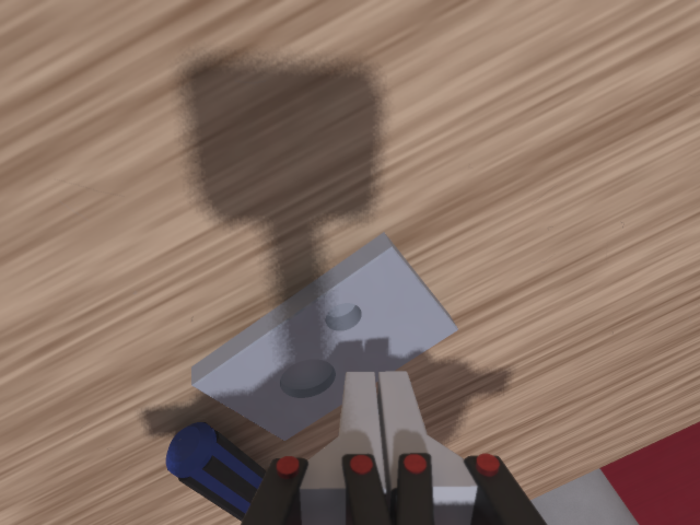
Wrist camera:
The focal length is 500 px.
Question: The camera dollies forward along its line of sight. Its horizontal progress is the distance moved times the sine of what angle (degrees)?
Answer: 39 degrees

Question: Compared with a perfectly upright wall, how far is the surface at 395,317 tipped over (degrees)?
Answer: 90 degrees

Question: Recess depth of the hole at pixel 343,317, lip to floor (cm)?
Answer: 0.7 centimeters

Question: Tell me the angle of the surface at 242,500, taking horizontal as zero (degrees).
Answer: 6 degrees

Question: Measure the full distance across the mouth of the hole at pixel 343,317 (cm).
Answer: 1.1 centimeters

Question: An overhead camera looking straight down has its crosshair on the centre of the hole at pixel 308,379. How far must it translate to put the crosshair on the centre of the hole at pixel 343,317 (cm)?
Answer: 2.8 centimeters

